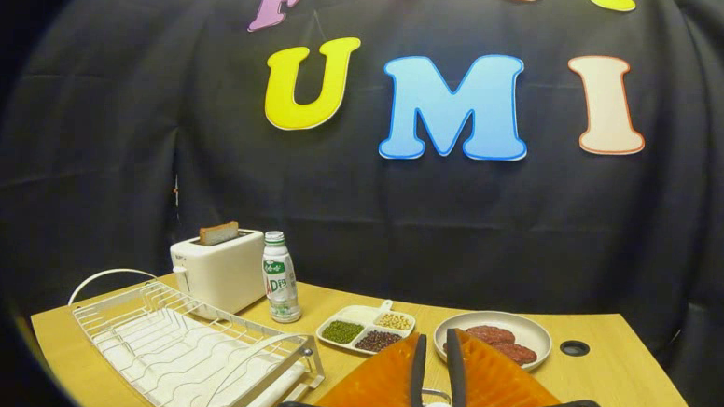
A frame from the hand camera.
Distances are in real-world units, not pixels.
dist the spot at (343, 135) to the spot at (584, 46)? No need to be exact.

Estimated: 70 centimeters.

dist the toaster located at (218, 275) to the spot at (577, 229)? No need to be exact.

Estimated: 77 centimeters.

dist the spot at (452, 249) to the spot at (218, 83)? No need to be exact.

Estimated: 101 centimeters.

